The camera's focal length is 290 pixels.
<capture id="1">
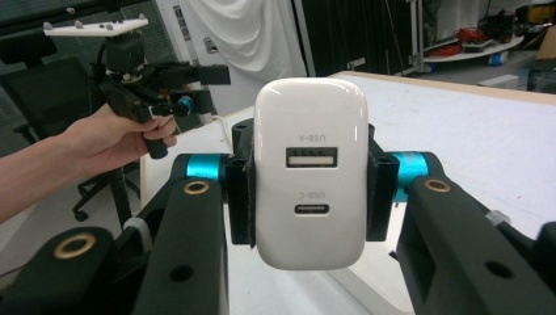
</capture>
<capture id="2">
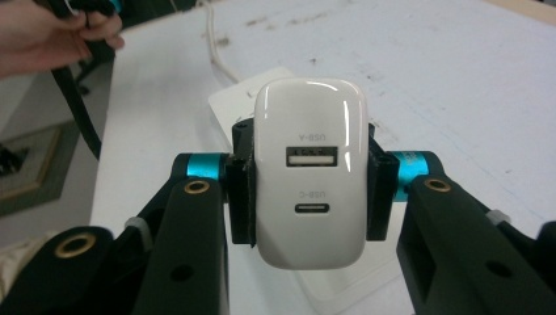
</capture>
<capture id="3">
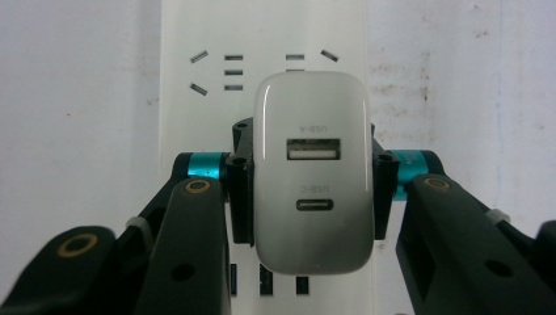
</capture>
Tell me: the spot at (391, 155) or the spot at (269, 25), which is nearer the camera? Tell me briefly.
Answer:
Going with the spot at (391, 155).
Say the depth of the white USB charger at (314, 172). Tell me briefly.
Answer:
Looks like 7.9 centimeters.
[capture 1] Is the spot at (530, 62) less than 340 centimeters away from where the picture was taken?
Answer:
Yes
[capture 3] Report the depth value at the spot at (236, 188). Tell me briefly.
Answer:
Its depth is about 8.3 centimeters.
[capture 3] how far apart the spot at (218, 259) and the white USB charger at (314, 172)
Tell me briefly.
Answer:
It's about 3.7 centimeters.
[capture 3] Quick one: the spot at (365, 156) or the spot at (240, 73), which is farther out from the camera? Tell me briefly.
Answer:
That would be the spot at (240, 73).
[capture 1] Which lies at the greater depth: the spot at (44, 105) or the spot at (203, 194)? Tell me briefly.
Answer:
The spot at (44, 105), by depth.
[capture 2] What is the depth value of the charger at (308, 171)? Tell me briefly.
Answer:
That's 8.9 centimeters.
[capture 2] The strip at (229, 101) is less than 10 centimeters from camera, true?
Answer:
No
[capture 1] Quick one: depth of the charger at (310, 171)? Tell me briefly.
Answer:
The depth is 8.9 centimeters.
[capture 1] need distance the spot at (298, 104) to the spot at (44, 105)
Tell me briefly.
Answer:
Close to 238.2 centimeters.
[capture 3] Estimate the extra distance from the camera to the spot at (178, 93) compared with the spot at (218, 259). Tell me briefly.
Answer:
by 6.4 centimeters
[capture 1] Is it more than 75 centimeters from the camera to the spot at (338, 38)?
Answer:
Yes
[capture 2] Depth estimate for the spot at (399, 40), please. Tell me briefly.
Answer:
Approximately 34.5 centimeters.
